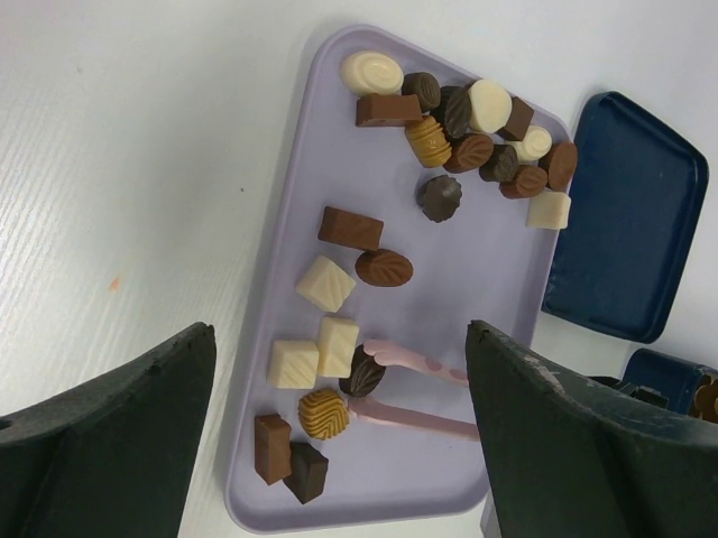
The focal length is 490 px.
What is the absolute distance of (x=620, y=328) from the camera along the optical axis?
45.2 centimetres

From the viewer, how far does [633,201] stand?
43.2 centimetres

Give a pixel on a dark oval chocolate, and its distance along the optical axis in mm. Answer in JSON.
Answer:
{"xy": [362, 376], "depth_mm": 304}

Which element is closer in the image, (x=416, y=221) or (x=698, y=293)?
(x=416, y=221)

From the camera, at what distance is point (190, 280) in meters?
0.26

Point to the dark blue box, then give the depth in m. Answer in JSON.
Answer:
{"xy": [716, 397], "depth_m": 0.465}

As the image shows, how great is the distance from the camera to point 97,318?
0.779ft

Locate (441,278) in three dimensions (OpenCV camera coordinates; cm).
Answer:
(5.7, 0.7, 33.8)

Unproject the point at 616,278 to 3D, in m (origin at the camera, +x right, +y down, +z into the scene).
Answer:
(0.230, 0.009, 0.437)

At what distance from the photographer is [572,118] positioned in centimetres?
38.2

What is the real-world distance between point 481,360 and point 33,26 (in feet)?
0.77

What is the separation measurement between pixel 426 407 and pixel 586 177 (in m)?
0.23

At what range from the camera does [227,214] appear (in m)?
0.26

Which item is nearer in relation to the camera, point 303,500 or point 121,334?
point 121,334

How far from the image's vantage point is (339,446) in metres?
0.32

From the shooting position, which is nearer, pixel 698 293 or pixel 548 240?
pixel 548 240

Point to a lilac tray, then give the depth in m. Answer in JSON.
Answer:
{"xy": [490, 291], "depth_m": 0.363}

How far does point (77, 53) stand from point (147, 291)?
0.383 feet

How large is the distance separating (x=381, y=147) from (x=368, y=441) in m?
0.19

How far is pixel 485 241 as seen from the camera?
0.35 meters

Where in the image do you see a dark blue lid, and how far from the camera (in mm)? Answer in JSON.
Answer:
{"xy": [625, 224], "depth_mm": 431}
